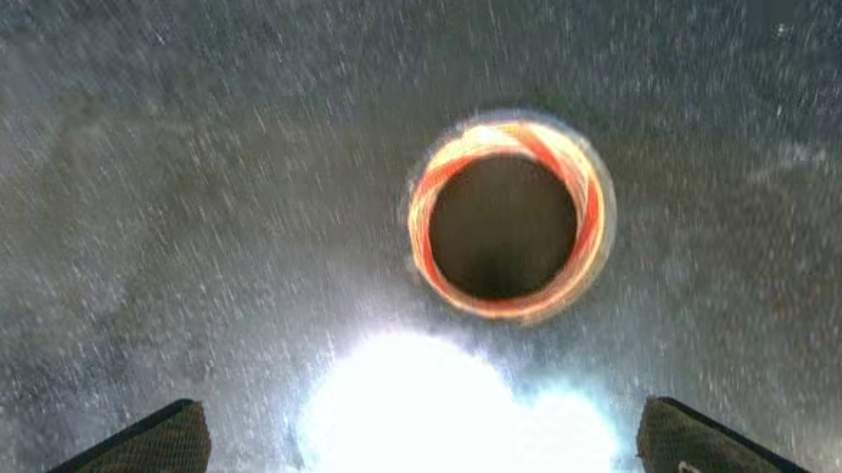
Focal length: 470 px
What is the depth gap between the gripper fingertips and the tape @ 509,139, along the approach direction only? The axial distance from the jaws to the tape @ 509,139 is 14.1 cm.
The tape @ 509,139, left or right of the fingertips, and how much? The lateral move that lines the hand up with the tape @ 509,139 is 3.6 cm right.
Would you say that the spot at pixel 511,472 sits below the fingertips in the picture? Yes.
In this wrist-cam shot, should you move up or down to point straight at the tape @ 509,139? In the gripper's camera frame, the direction toward the tape @ 509,139 is up.
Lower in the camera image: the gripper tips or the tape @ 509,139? In the camera image, the gripper tips appear lower than the tape @ 509,139.
